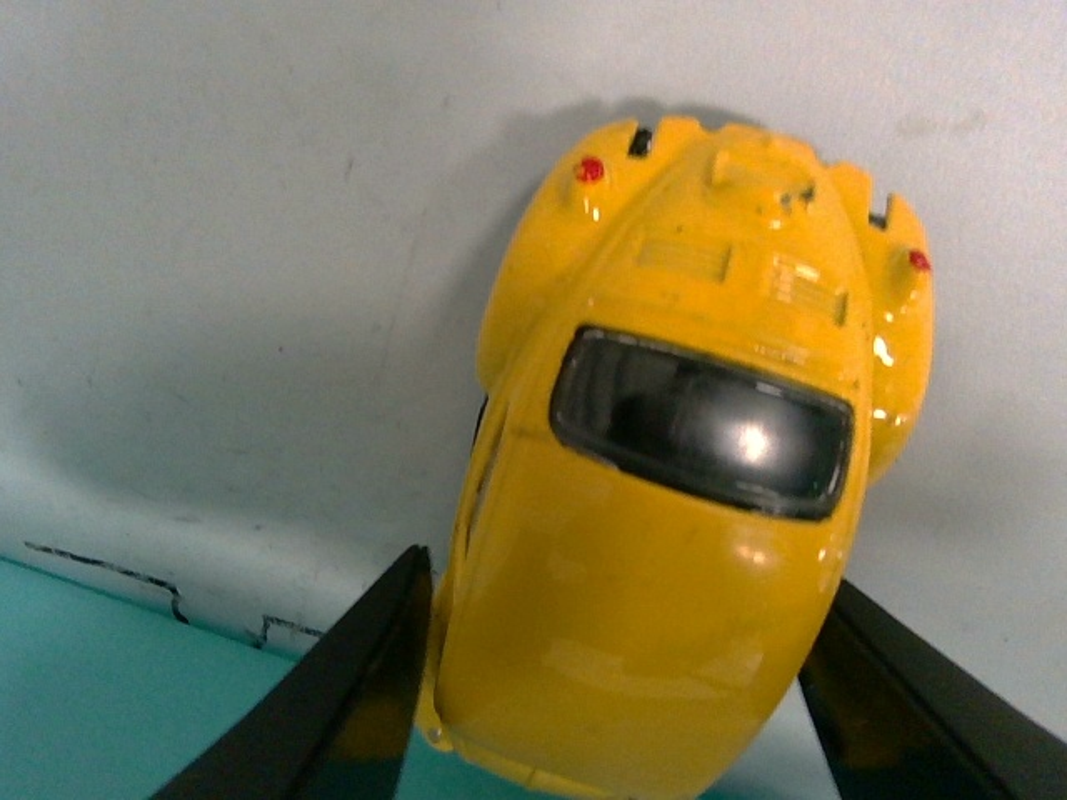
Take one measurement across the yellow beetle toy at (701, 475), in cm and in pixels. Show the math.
Actual size ~ 4.1 cm
Opposite edges: (482, 407), (856, 524)
Size in pixels = sqrt((856 - 482)**2 + (524 - 407)**2) = 392 px
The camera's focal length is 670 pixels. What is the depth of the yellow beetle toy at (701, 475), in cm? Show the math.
Distance = focal length * actual size / size in pixels = 670 * 4.1 / 392 = 7.0 cm
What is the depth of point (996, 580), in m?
0.098
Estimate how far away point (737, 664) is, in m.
0.069
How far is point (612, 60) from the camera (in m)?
0.073
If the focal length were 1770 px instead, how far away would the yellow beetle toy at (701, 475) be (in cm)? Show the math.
Distance = focal length * actual size / size in pixels = 1770 * 4.1 / 392 = 18.5 cm
